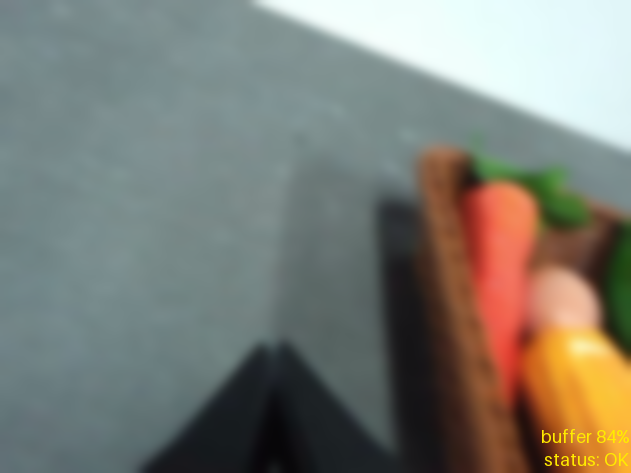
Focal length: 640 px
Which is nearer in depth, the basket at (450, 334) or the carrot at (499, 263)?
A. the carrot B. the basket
B.
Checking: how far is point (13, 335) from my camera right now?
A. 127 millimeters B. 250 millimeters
B.
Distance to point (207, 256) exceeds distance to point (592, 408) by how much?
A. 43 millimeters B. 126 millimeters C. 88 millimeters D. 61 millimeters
D.
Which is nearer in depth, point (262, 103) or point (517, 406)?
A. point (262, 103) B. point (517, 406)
B.
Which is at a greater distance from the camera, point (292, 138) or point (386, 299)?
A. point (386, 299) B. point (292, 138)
B.
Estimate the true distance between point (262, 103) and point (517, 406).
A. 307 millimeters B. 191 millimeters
A.
